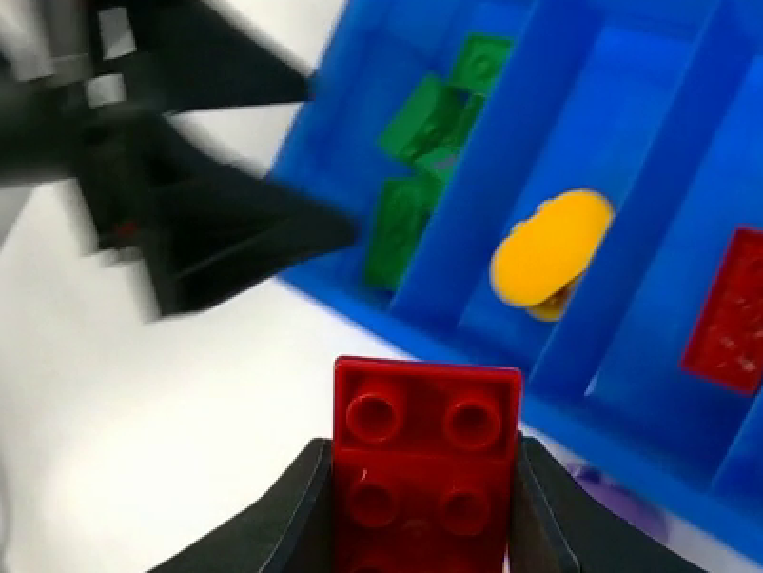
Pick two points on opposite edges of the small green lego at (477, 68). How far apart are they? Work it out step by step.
Physical size ≈ 3.2 cm
Endpoints: (468, 90), (492, 36)
Size in the image = √((492 − 468)² + (90 − 36)²) = 59 px
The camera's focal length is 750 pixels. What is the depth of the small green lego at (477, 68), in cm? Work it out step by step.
Depth = focal length × physical size ÷ size in the image = 750 × 3.2 ÷ 59 = 40.7 cm
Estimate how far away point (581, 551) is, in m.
0.087
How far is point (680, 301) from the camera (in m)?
0.337
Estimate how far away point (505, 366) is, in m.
0.371
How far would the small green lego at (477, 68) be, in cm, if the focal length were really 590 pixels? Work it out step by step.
Depth = focal length × physical size ÷ size in the image = 590 × 3.2 ÷ 59 = 32.0 cm
